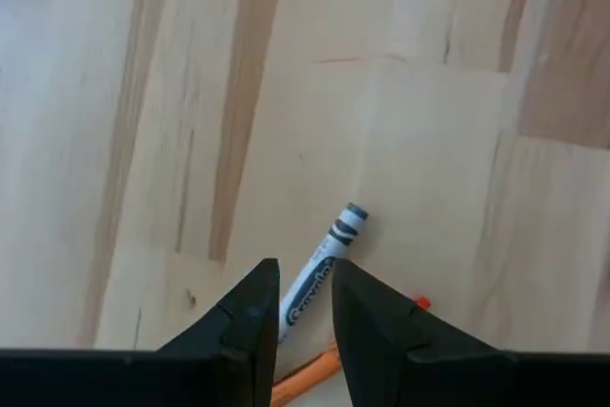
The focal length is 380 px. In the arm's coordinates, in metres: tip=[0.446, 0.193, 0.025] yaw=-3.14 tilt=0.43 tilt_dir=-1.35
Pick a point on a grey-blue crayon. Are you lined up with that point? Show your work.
Grey-blue crayon: pixel (332, 243)
Where the gripper would land: (310, 270)
Gap right in the picture ≈ 0.008 m
Gap up in the picture ≈ 0.010 m
Picture right, in the arm's axes = (cos(yaw), sin(yaw)) = (cos(-3.14), sin(-3.14)) = (-1.000, -0.002)
Picture up, in the arm's axes = (-sin(yaw), cos(yaw)) = (0.002, -1.000)
Move = gap right × picture right + gap up × picture up = 0.008 × (-1.000, -0.002) + 0.010 × (0.002, -1.000) = (-0.008, -0.010) m
Target = tip + move = (0.446, 0.193) + (-0.008, -0.010) = (0.438, 0.183) m
Distance to move = √((-0.008)² + (-0.010)²) = 0.013 m
Lined up (within 0.02 m)? 0.013 < 0.02, so yes
